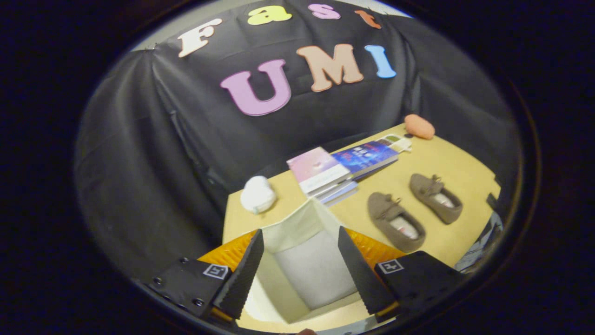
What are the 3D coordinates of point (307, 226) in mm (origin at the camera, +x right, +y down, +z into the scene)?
(13, 155, 365)

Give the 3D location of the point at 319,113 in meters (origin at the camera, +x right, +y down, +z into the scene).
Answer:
(0.096, -0.369, 0.760)

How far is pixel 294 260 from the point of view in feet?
1.139

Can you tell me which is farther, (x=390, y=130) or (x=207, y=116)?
(x=390, y=130)

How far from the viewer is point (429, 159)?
479 millimetres

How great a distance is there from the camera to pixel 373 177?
1.740 ft

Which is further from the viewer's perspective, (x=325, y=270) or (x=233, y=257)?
(x=325, y=270)

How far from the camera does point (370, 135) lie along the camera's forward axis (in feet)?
3.013

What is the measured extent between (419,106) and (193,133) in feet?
5.206

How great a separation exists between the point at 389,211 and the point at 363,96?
30.70 inches

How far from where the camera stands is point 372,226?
14.54 inches

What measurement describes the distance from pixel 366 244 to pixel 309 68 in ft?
2.715

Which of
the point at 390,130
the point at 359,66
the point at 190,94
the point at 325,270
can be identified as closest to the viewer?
the point at 325,270

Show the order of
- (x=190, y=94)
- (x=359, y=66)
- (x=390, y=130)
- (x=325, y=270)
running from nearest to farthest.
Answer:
(x=325, y=270) < (x=190, y=94) < (x=359, y=66) < (x=390, y=130)

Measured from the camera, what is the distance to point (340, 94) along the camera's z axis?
0.714 m

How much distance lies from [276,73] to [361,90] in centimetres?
49.6

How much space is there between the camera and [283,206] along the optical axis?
57.3 cm

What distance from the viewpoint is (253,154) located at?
80.9 centimetres

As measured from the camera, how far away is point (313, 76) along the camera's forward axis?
622 mm

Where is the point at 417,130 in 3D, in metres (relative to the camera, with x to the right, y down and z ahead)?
(0.600, -0.256, 0.595)

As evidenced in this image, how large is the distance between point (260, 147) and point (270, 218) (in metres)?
0.451

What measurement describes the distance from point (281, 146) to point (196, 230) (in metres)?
0.718

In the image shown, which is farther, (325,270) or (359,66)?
(359,66)
